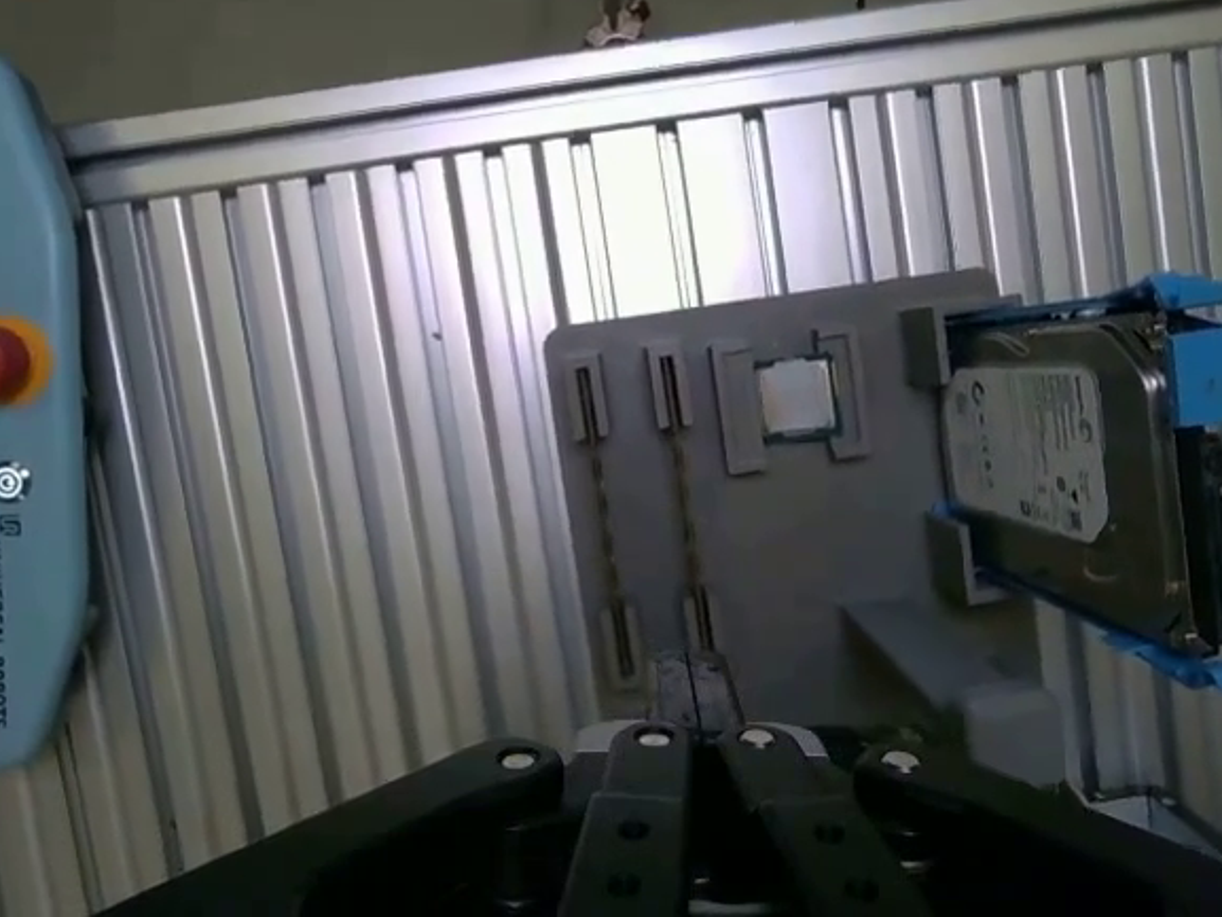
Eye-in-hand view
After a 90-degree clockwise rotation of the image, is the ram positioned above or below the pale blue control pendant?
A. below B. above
A. below
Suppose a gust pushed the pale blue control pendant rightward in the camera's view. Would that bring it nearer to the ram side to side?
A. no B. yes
B. yes
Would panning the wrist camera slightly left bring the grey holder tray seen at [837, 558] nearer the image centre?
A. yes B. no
B. no
